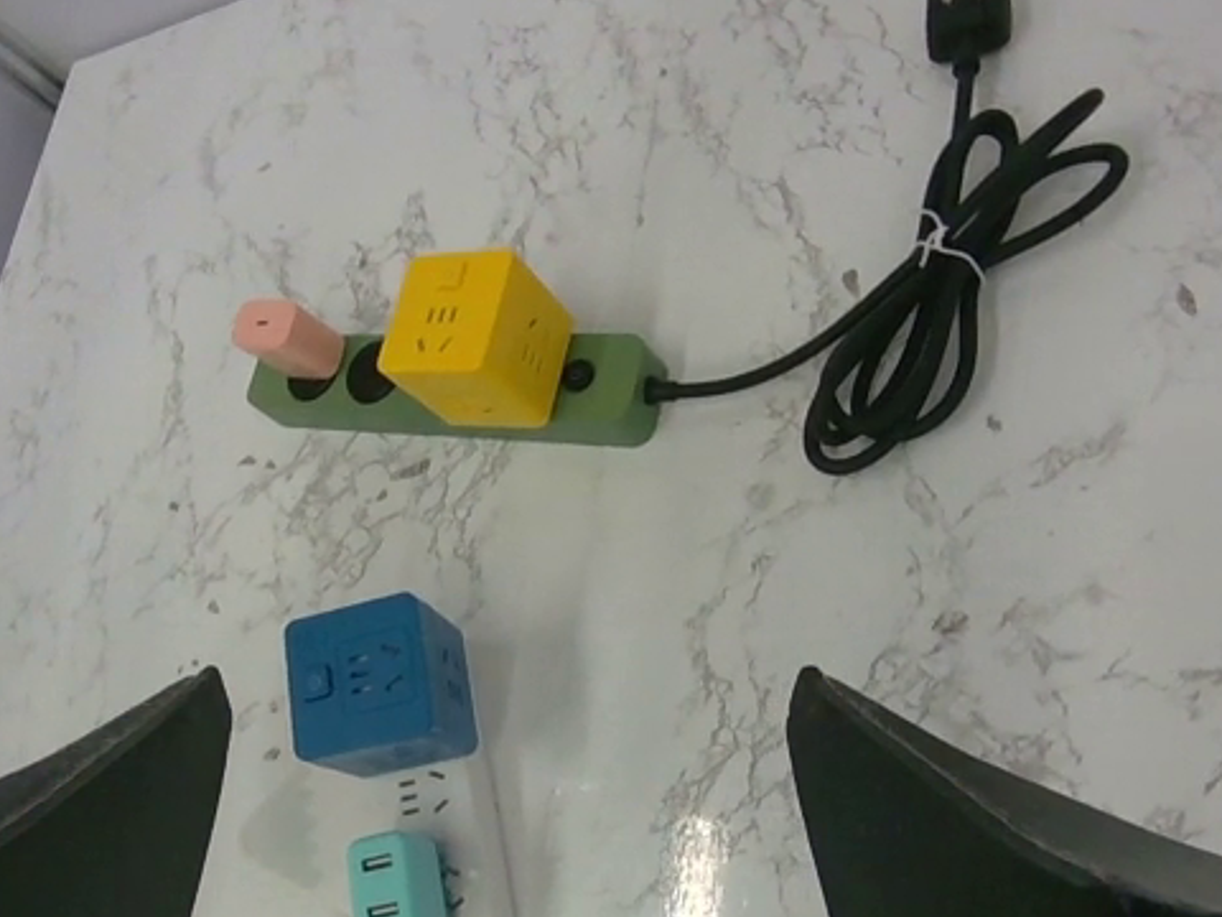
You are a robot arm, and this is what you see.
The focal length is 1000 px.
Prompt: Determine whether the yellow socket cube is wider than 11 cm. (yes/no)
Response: No.

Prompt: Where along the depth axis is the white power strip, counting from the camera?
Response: Along the camera's viewing axis, the white power strip is 43.2 cm out.

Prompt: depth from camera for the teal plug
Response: The camera is separated from the teal plug by 38.0 cm.

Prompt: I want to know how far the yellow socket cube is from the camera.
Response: The yellow socket cube is at a depth of 42.2 cm.

